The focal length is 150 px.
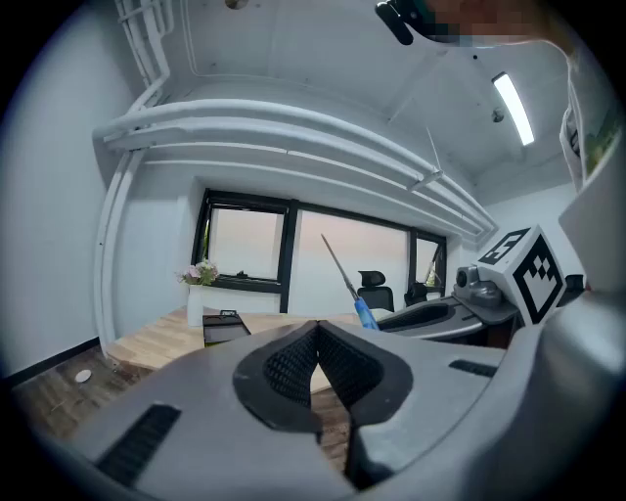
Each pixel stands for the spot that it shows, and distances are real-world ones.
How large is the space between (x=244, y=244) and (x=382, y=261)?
1644 mm

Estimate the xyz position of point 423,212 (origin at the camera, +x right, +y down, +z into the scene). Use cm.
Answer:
(138.6, -47.4, 161.4)

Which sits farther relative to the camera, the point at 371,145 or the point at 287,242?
the point at 287,242

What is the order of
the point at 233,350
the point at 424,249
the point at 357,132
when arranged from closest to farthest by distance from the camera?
the point at 233,350 → the point at 357,132 → the point at 424,249

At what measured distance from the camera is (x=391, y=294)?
1.406 metres

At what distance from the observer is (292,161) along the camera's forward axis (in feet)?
3.844

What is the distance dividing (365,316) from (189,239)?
5.005 ft

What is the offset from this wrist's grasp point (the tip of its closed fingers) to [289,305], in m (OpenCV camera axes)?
(-0.261, 0.506, 1.300)

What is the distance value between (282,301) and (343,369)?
4.553 ft

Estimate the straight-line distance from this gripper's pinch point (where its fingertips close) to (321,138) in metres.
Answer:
1.176

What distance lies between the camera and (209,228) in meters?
1.377

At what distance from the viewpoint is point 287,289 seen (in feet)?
4.489

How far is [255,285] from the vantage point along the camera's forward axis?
4.360 ft

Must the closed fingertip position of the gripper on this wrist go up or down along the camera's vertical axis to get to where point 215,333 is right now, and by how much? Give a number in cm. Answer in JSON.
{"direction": "down", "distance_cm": 31.9}

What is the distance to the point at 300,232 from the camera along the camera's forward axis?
1531 mm

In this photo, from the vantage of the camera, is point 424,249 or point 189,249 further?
point 424,249

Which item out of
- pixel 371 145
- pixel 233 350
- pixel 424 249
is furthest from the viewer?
pixel 424 249

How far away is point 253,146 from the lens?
0.999 metres

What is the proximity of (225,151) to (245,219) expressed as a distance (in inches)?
27.50

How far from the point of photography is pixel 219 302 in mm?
1284

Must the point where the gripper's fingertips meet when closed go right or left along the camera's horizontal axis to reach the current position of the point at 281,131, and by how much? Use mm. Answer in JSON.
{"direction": "left", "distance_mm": 238}

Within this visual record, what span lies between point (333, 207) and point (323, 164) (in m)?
0.503

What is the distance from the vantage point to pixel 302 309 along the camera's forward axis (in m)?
1.440

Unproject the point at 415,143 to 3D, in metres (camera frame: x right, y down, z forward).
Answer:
(1.408, -1.493, 1.563)

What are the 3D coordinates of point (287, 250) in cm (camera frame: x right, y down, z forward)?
(-26.3, 1.1, 140.0)

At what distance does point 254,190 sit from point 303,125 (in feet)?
2.541

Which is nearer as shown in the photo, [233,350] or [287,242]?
[233,350]
